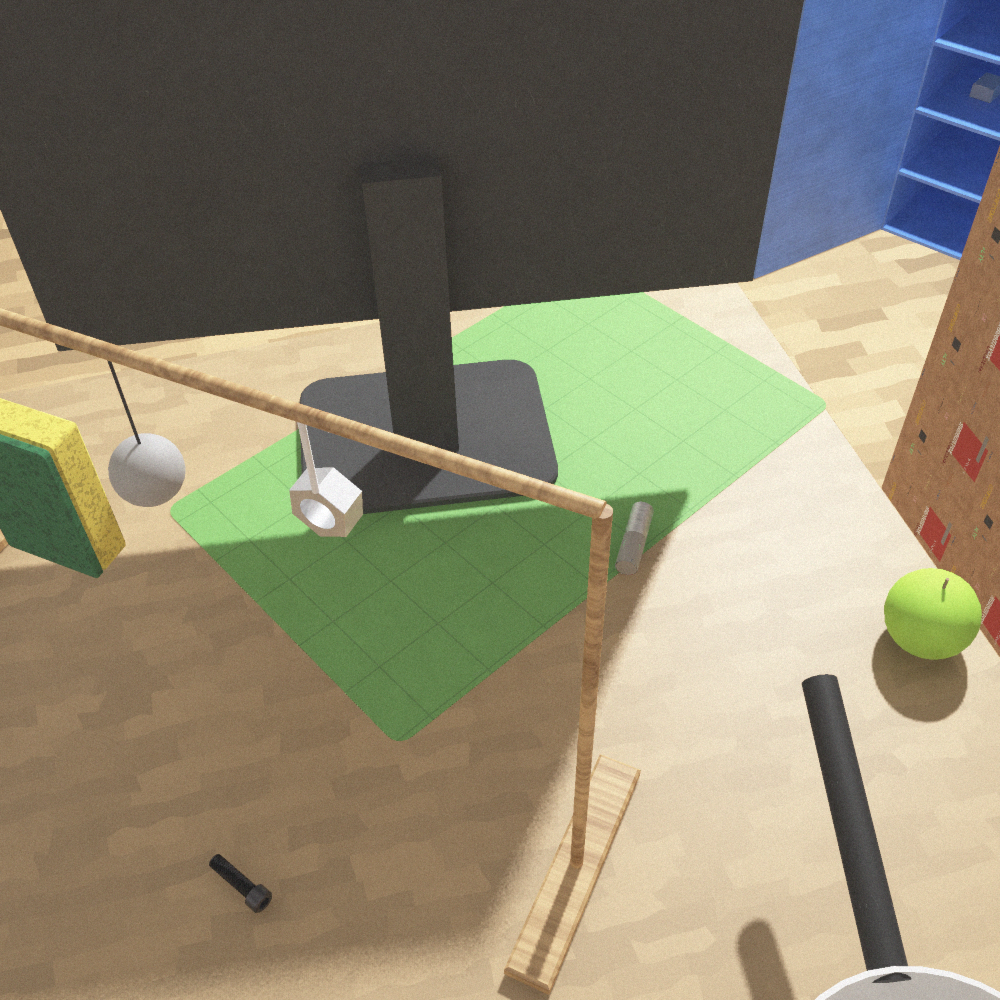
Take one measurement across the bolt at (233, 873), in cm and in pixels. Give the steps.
True size ≈ 4.7 cm
Edge pixels: (215, 855), (266, 906)
Size in pixels = √((266 − 215)² + (906 − 855)²) = 72 px
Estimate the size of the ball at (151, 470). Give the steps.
True size ≈ 3.9 cm
Edge pixels: (108, 470), (184, 470)
Size in pixels = 184 − 108 = 76 px
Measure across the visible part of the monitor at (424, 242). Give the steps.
True size ≈ 56.0 cm
Edge pixels: (14, 242), (759, 242)
Size in pixels = 759 − 14 = 745 px
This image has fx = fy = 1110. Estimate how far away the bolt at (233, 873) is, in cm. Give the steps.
Depth = focal length × true size / size in pixels = 1110 × 4.7 / 72 = 72.5 cm
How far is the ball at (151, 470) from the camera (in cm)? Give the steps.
Depth = focal length × true size / size in pixels = 1110 × 3.9 / 76 = 57.0 cm
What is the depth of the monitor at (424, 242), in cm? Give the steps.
Depth = focal length × true size / size in pixels = 1110 × 56.0 / 745 = 83.4 cm
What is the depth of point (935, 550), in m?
1.47
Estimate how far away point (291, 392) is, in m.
1.04
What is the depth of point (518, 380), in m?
1.03
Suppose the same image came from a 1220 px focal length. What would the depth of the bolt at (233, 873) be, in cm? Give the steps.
Depth = focal length × true size / size in pixels = 1220 × 4.7 / 72 = 79.6 cm
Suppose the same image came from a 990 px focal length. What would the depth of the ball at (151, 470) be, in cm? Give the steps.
Depth = focal length × true size / size in pixels = 990 × 3.9 / 76 = 50.8 cm
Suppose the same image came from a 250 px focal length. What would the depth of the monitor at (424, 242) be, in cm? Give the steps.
Depth = focal length × true size / size in pixels = 250 × 56.0 / 745 = 18.8 cm
